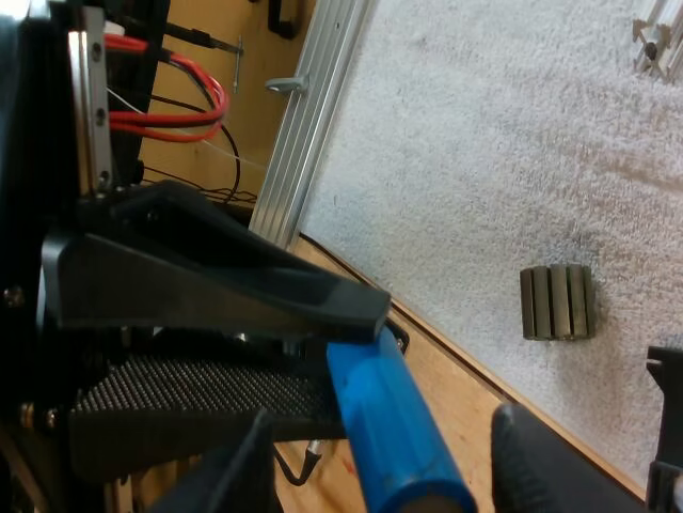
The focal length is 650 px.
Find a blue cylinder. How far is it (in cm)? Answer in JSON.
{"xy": [407, 467], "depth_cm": 11.1}
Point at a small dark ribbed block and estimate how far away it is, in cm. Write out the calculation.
Pixel: (558, 312)
Edge pixels: (555, 265), (559, 339)
Apparent size = sqrt((559 - 555)^2 + (339 - 265)^2) = 74 px
Actual size: about 4.2 cm
Depth = focal length * actual size / apparent size = 650 * 4.2 / 74 = 36.9 cm
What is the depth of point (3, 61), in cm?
15.1
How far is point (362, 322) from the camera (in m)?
0.149
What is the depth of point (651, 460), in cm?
34.7
